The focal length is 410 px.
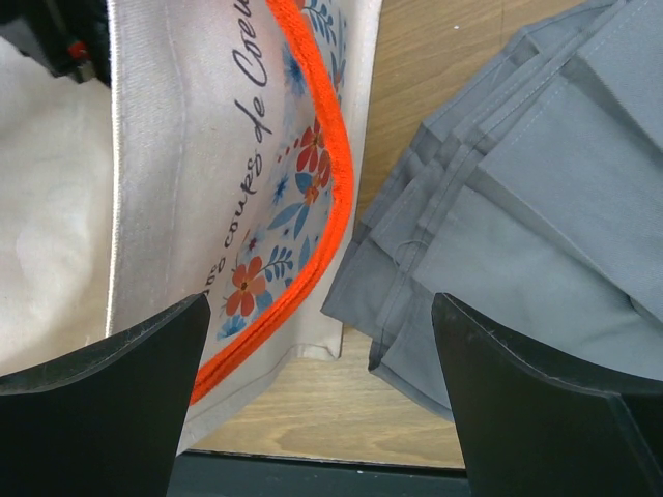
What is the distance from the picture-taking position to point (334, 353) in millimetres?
372

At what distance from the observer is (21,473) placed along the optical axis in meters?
0.063

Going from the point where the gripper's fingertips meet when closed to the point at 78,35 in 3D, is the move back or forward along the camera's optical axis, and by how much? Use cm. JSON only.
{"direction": "forward", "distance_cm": 4.0}

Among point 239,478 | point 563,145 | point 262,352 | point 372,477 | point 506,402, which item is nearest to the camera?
point 506,402

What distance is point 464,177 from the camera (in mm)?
278

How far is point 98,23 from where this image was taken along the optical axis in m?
0.174

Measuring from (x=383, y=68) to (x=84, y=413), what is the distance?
34.0 cm

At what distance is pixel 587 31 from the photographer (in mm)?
232

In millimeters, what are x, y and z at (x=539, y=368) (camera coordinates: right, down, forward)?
(41, 23, 80)

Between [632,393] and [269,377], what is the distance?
0.938 ft

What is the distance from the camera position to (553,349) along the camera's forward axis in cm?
9.2

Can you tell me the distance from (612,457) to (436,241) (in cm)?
23.7

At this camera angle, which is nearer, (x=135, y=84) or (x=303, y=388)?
(x=135, y=84)

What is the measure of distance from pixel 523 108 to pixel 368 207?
0.451 feet

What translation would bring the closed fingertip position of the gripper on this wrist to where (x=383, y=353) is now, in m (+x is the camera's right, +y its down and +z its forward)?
(0.043, 0.057, 0.155)

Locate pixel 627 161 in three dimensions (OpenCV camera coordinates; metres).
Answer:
(0.170, -0.052, 0.233)

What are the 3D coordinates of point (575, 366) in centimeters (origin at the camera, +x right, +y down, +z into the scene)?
(4.8, 2.3, 8.1)

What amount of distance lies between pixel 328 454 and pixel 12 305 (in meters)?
0.283

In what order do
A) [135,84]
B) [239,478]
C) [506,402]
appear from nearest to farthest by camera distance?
1. [506,402]
2. [135,84]
3. [239,478]

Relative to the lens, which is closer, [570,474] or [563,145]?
[570,474]

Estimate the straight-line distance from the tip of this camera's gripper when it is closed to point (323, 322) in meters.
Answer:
0.224

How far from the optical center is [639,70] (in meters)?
0.215

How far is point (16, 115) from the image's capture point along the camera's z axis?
24.0 centimetres

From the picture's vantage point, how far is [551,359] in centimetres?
8.4

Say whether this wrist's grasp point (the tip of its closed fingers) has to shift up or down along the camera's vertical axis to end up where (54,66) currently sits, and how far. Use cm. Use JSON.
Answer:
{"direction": "up", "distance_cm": 10.5}

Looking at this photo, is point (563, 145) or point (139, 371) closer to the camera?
point (139, 371)

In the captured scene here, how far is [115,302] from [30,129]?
19.1cm
